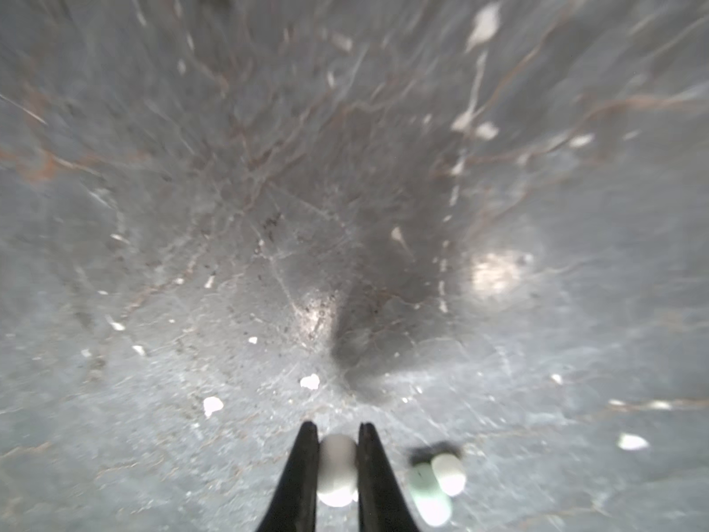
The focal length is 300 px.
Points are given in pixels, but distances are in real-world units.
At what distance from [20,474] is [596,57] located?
352mm

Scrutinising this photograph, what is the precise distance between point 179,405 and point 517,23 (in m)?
0.173

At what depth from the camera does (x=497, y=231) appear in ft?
0.275

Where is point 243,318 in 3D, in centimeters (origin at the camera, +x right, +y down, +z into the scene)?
(-4.1, 1.8, 10.8)

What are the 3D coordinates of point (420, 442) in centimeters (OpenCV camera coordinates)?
(2.6, 6.7, 12.1)

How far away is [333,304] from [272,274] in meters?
0.023

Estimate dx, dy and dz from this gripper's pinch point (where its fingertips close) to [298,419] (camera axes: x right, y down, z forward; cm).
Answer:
(-1.8, 1.1, 3.2)

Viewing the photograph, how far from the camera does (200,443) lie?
14.4 centimetres

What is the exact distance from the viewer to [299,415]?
0.125 m

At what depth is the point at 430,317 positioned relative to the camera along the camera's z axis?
0.320 ft

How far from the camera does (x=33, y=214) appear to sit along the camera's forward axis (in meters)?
0.101

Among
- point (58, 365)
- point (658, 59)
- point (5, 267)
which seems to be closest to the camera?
point (658, 59)

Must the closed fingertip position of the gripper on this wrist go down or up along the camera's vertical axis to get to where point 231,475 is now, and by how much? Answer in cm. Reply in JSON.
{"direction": "down", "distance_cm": 5.1}

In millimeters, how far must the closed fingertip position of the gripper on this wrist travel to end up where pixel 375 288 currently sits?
46

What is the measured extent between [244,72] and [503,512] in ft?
0.599

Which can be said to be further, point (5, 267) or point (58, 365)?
point (58, 365)

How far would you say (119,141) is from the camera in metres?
0.086

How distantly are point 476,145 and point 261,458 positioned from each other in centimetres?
15.2

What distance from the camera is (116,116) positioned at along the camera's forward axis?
0.084m

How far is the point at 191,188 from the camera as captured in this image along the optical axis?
0.090 m

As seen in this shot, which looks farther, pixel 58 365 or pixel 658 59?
pixel 58 365

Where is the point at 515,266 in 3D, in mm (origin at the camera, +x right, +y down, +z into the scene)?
(45, 0, 87)

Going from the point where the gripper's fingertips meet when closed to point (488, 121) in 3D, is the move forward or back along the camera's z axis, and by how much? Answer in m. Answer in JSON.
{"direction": "back", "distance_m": 0.020}

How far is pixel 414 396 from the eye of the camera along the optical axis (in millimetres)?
112

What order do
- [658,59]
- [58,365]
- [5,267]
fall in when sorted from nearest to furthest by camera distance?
[658,59]
[5,267]
[58,365]

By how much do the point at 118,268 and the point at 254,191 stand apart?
0.211ft
